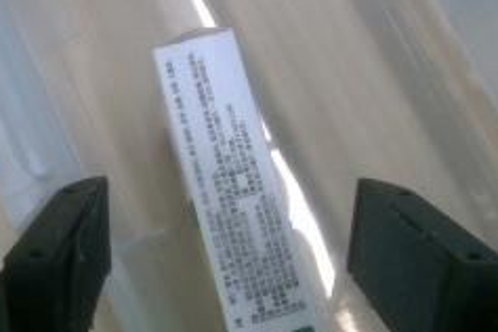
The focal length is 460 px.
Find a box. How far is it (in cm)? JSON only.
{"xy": [238, 242], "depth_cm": 13.8}
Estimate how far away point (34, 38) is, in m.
0.25
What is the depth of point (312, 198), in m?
0.24
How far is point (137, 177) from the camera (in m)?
0.24
